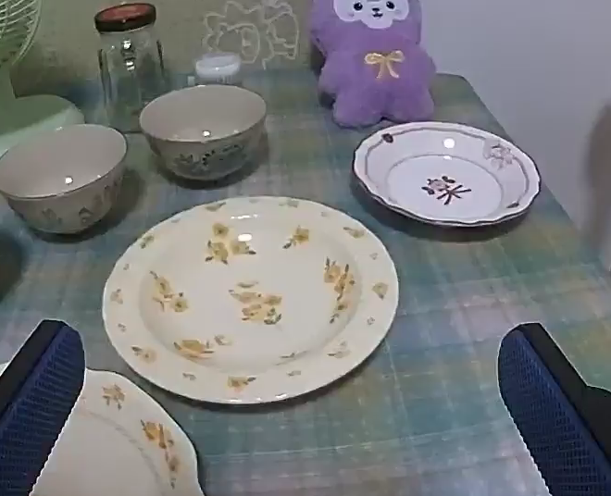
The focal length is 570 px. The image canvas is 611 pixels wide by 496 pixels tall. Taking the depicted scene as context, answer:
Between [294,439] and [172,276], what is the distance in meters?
0.16

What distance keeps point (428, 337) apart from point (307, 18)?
485mm

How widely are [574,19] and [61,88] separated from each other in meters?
0.75

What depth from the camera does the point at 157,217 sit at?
51.1 centimetres

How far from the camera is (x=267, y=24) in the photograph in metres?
0.71

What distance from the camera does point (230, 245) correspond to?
456 millimetres

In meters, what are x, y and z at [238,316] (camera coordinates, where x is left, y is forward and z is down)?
(0.048, 0.409, 0.050)

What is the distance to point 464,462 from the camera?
1.042 ft

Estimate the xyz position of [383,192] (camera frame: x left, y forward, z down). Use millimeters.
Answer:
(-67, 484, -47)

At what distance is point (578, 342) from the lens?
38.3cm

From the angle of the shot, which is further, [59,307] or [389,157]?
[389,157]

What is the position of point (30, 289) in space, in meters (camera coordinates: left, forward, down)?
(0.227, 0.436, 0.039)

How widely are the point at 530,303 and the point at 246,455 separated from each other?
24.0 cm

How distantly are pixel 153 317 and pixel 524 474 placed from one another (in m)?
0.26

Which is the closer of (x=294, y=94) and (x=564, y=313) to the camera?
(x=564, y=313)

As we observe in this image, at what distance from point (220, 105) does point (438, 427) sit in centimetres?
38.4

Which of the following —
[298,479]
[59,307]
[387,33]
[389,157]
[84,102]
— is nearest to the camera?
[298,479]

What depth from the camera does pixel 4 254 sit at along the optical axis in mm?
468

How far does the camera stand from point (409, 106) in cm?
62.9

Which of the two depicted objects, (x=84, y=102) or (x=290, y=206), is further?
(x=84, y=102)

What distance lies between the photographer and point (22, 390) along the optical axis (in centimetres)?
8.6

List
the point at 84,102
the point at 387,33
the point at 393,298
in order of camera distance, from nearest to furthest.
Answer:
1. the point at 393,298
2. the point at 387,33
3. the point at 84,102

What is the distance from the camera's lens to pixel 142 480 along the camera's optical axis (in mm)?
297
